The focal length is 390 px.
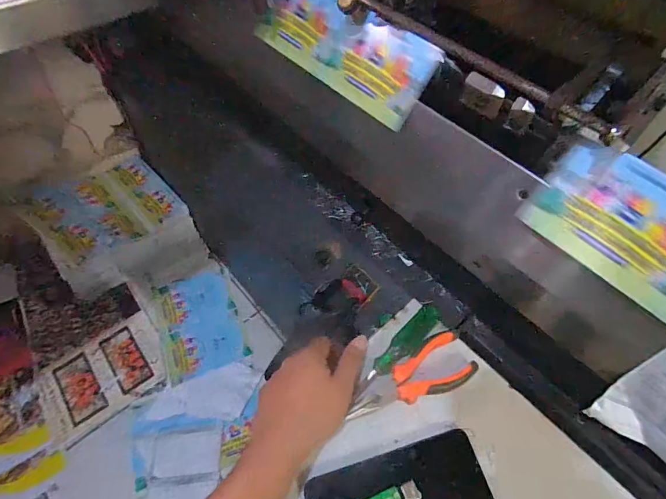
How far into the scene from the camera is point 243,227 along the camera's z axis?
1229 millimetres

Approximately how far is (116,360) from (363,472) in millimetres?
951

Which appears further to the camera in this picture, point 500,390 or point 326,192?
point 326,192

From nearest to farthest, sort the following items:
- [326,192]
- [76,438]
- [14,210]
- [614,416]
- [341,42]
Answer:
[614,416]
[341,42]
[326,192]
[76,438]
[14,210]

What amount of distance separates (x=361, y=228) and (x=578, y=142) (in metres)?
0.37

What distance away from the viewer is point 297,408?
35.3 cm

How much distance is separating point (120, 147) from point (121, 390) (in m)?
0.72

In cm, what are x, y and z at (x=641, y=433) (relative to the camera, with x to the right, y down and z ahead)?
(35.8, 21.2, 44.4)

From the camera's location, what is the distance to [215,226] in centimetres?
124.0

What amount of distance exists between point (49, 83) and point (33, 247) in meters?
0.48

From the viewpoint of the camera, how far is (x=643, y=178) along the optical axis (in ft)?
1.15

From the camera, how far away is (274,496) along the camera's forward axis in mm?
318

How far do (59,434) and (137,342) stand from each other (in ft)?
0.83

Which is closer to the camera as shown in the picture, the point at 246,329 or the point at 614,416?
the point at 614,416

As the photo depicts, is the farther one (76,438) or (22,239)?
(22,239)

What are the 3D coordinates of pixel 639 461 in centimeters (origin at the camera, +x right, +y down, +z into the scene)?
(39.9, 27.4, 50.0)

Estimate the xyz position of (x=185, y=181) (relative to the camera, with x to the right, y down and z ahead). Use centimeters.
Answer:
(-45.8, -21.6, 123.0)

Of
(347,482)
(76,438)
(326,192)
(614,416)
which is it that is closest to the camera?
(347,482)

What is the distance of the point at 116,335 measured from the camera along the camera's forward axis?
1.12 metres

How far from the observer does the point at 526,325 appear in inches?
21.61

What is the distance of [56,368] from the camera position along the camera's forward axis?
1069 millimetres

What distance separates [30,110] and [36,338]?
611 mm

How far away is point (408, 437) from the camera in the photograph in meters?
0.39
